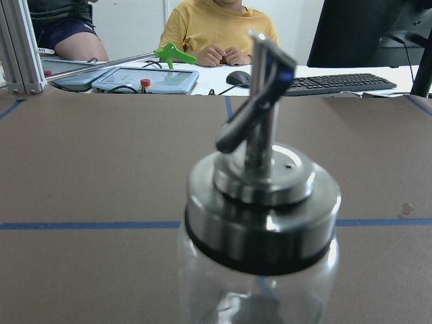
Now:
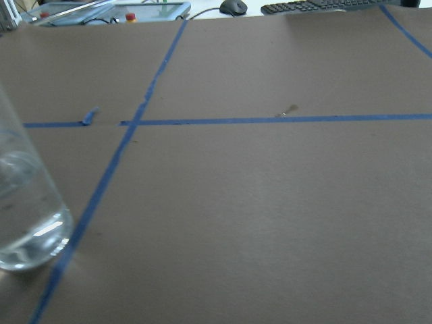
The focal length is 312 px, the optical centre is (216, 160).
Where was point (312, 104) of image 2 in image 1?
[422, 202]
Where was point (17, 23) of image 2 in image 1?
[43, 86]
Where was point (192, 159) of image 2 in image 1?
[351, 276]
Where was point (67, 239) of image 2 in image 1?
out of view
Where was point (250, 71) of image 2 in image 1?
[333, 161]
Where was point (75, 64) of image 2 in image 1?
[136, 142]
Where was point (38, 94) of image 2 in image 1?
[112, 181]
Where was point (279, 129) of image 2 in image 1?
[413, 234]
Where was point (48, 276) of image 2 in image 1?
out of view
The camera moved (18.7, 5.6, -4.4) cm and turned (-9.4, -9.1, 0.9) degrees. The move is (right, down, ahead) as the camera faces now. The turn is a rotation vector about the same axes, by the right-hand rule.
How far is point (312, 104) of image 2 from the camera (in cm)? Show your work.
In image 1: (422, 202)
Lens distortion: small
Without the rotation = (422, 202) rotated by (9.4, 9.1, -0.9) degrees = (500, 149)
Disparity in x = 500 - 312 = 188 px
Pixels from centre = 500 - 216 = 284 px
Depth = (focal length * move right - pixels from centre * move ahead) / disparity = (312 * 18.7 - 284 * (-4.4)) / 188 = (5834.4 - (-1249.6)) / 188 = 7084 / 188 = 37.7 cm
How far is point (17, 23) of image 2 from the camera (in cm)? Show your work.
In image 1: (43, 86)
Lens distortion: small
Without the rotation = (43, 86) rotated by (9.4, 9.1, -0.9) degrees = (95, 39)
Disparity in x = 95 - 17 = 78 px
Pixels from centre = 95 - 216 = -121 px
Depth = (focal length * move right - pixels from centre * move ahead) / disparity = (312 * 18.7 - (-121) * (-4.4)) / 78 = (5834.4 - 532.4) / 78 = 5302 / 78 = 68.0 cm
